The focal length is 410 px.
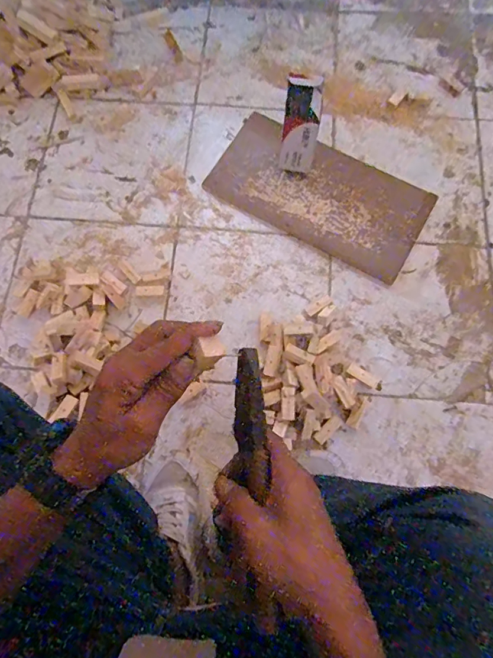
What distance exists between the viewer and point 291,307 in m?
0.762

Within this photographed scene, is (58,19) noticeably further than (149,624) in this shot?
Yes

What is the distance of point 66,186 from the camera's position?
0.830m

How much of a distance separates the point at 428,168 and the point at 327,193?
213mm

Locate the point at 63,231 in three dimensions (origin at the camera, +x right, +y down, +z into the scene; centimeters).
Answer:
(-36.0, -19.2, 80.8)

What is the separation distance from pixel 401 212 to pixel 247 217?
0.972ft

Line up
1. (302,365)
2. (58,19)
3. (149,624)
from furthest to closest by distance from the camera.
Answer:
(58,19)
(302,365)
(149,624)

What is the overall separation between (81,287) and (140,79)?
492 millimetres

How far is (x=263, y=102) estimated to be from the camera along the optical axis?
0.880 metres

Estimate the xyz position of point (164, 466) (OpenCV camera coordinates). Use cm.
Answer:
(-13.0, 21.8, 65.2)

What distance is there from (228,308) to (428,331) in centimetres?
36.8

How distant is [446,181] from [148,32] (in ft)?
2.402

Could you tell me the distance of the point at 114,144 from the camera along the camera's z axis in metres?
0.851

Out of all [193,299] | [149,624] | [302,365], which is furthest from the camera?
[193,299]

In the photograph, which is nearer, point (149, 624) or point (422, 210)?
point (149, 624)

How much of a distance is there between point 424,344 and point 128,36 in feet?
2.997

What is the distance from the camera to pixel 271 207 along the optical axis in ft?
2.616

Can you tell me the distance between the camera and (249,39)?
91.9 centimetres

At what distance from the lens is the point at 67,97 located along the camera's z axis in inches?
34.50

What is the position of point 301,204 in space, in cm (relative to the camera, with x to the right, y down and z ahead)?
(10.6, -24.1, 79.6)

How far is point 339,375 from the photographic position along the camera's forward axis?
0.709 m

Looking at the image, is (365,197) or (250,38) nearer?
(365,197)

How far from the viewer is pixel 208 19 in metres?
0.942
